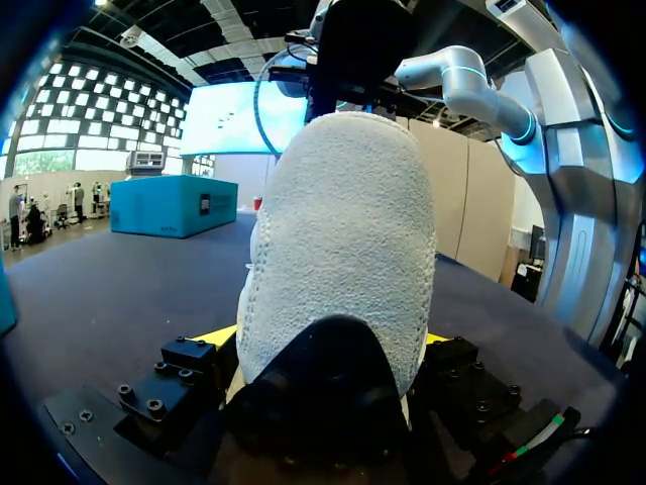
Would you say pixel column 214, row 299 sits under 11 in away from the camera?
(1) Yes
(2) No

(1) Yes

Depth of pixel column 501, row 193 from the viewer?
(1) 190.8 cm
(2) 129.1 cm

(1) 190.8 cm

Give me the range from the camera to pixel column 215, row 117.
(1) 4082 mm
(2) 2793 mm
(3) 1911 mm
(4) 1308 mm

(4) 1308 mm

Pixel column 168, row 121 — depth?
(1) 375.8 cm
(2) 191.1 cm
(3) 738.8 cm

(1) 375.8 cm

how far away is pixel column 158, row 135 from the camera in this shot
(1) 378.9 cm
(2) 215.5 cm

(1) 378.9 cm

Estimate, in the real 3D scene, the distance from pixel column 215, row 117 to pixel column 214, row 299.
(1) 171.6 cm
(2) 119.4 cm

(1) 171.6 cm

